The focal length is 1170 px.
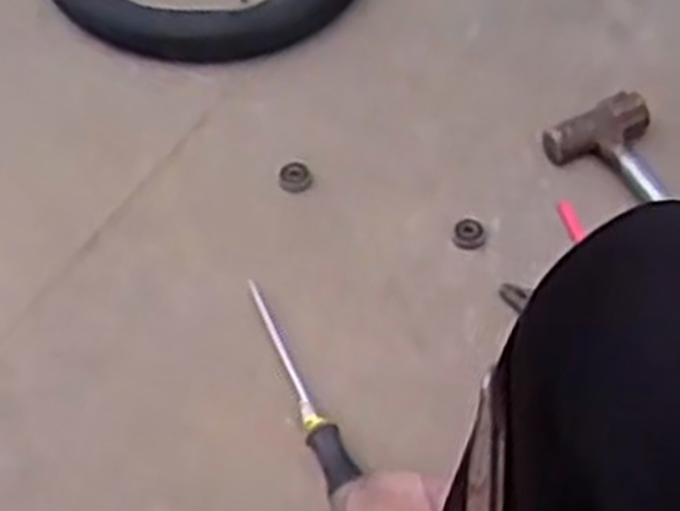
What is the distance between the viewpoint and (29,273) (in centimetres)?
99.4

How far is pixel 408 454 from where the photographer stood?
0.871 metres

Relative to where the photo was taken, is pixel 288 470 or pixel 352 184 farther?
pixel 352 184

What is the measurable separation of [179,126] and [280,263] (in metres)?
0.193

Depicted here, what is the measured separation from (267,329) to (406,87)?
292 mm

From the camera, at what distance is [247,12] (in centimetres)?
110.8

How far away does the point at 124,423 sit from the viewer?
2.996ft

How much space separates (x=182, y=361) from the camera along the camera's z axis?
0.934m

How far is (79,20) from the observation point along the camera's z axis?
1152mm

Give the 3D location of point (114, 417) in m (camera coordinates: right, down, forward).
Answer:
(-0.169, 0.122, 0.916)

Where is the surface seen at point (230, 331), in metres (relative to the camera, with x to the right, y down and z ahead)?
(-0.086, 0.060, 0.947)

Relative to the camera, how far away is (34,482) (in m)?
0.895

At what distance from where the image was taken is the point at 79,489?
892 millimetres

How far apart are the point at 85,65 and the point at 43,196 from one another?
0.534 feet

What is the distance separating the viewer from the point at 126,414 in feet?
3.006

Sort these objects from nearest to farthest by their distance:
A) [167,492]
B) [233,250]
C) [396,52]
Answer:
[167,492] < [233,250] < [396,52]

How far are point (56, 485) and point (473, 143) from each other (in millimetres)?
459

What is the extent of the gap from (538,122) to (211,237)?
32.1cm

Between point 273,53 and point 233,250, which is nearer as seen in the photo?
point 233,250

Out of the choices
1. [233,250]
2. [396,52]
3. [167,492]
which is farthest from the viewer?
[396,52]

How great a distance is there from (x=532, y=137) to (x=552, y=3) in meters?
0.181

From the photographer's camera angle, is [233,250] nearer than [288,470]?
No

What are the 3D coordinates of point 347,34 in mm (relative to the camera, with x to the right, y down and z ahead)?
(7, -212, 1123)
